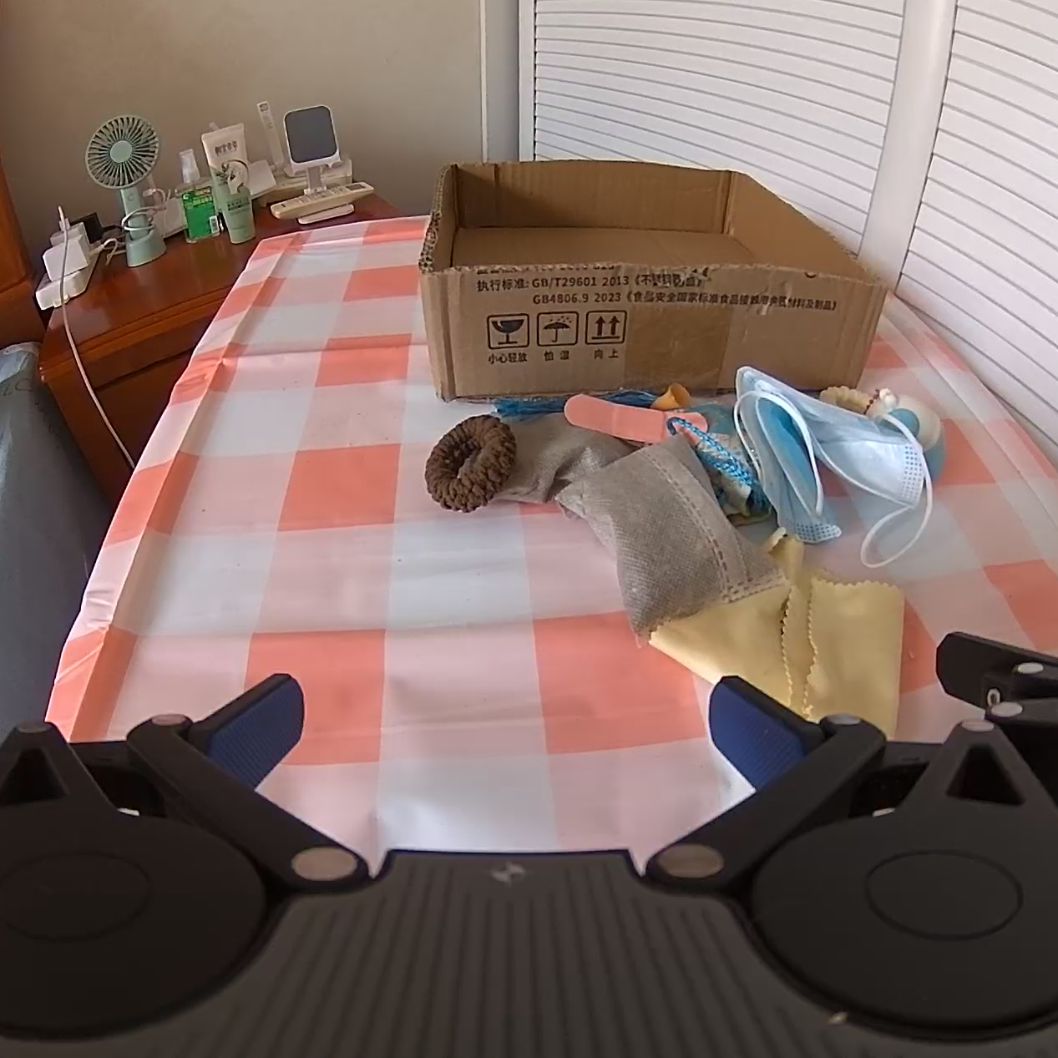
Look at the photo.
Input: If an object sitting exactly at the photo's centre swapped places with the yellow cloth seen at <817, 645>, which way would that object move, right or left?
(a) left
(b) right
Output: b
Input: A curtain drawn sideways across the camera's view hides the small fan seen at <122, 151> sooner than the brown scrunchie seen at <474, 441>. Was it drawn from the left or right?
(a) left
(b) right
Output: a
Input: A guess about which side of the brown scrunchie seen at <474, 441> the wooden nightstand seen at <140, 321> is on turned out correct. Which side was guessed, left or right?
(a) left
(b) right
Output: a
